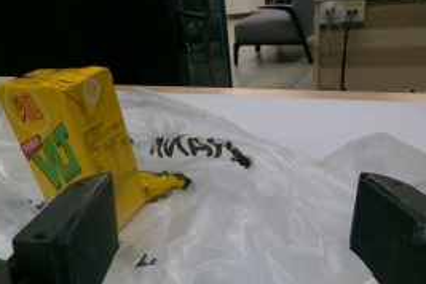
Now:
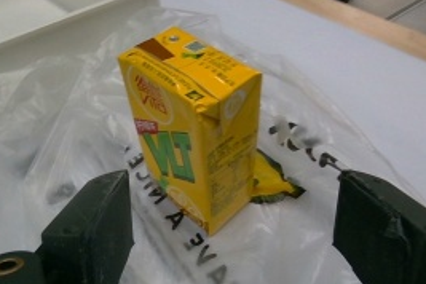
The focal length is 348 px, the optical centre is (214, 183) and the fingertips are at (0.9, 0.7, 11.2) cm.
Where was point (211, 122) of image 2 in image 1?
[76, 103]
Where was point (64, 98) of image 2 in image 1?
out of view
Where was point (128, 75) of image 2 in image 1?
[6, 101]
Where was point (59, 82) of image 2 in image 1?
out of view
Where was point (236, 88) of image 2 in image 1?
[90, 77]
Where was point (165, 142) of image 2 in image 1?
[50, 150]
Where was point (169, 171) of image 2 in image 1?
[61, 180]
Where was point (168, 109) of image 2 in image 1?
[42, 111]
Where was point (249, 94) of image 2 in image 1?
[104, 85]
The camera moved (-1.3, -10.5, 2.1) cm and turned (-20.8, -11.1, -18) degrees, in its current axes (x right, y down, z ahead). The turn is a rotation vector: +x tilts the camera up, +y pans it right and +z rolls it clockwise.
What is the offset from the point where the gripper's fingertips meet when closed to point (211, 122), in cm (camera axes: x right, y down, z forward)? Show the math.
Same point in image 1: (76, 103)
Lens distortion: small
With the camera's turn undone = (76, 103) rotated by (20.8, 11.1, 18) degrees = (187, -75)
Shift in y = -75 - 122 = -197 px
Pixels from centre = -75 - 183 = -258 px
Depth = (focal length * move down - pixels from centre * move ahead) / shift = (348 * (-10.5) - (-258) * 2.1) / (-197) = (-3654 - (-541.8)) / (-197) = -3112.2 / (-197) = 15.8 cm
Right of the camera = (x - centre x) * depth / focal length = (211 - 214) * 15.8 / 348 = -0.1 cm
Down from the camera = (y - centre y) * depth / focal length = (122 - 183) * 15.8 / 348 = -2.8 cm
Offset = (right, down, depth) - fingertips = (-0.1, -2.8, 15.8) - (0.9, 0.7, 11.2) = (-1.0, -3.5, 4.6) cm
Between the fingers? no
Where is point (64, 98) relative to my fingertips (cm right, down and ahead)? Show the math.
Same point in image 1: out of view, so can't triangulate
Depth by eye ~ 26.0 cm
Right of the camera = (x - centre x) * depth / focal length = (64 - 214) * 26.0 / 348 = -11.2 cm
Down from the camera = (y - centre y) * depth / focal length = (98 - 183) * 26.0 / 348 = -6.4 cm
Offset = (right, down, depth) - fingertips = (-11.2, -6.4, 26.0) - (0.9, 0.7, 11.2) = (-12.1, -7.1, 14.8) cm
Between the fingers? no
